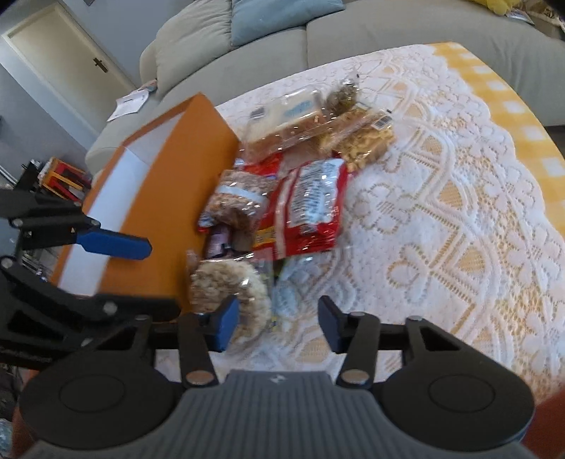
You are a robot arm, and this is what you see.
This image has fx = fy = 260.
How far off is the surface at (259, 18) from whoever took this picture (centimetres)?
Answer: Roughly 69.6 centimetres from the viewpoint.
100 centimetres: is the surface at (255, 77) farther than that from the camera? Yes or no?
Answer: no
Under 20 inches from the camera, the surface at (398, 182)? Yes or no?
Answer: yes
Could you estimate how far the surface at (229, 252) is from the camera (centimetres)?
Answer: It's 27.6 centimetres away.
